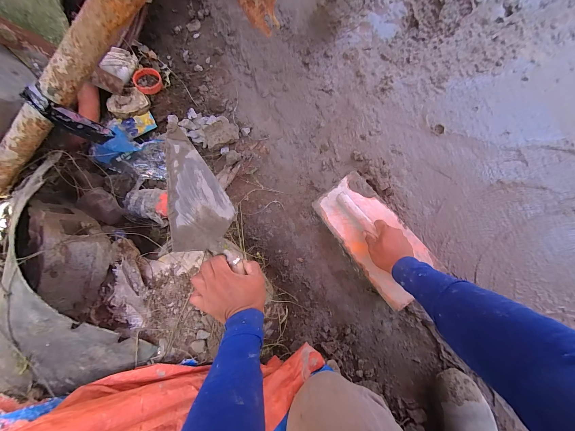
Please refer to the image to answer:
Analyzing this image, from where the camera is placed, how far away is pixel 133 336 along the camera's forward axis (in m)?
0.41

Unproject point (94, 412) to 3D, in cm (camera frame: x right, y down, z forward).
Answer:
(-27.3, 27.9, 34.5)

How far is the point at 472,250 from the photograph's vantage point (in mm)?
623

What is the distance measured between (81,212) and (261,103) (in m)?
0.58

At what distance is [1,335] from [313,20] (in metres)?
0.99

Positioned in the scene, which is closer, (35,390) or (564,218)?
(35,390)

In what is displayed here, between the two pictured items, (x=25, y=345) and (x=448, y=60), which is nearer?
(x=25, y=345)

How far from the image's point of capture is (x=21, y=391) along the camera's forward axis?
1.286ft

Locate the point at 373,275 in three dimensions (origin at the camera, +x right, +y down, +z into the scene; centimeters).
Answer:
(21.0, 14.7, 60.4)

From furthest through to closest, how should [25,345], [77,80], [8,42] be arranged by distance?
[8,42] → [77,80] → [25,345]

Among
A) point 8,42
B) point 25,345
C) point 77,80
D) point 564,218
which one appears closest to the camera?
point 25,345

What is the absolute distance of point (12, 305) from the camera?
1.163ft

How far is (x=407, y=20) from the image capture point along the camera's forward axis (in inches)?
29.22

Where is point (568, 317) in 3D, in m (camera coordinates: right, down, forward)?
(0.680, 0.247, 0.593)

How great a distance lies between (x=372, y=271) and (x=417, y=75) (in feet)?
1.81

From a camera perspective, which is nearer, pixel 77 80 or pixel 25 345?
pixel 25 345

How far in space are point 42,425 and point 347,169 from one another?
723mm

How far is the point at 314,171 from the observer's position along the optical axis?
2.295ft

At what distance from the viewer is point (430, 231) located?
637 millimetres

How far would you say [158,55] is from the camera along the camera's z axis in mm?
767

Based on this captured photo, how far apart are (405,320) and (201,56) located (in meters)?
0.97

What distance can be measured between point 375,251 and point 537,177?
48.8cm

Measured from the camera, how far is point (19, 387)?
1.274ft
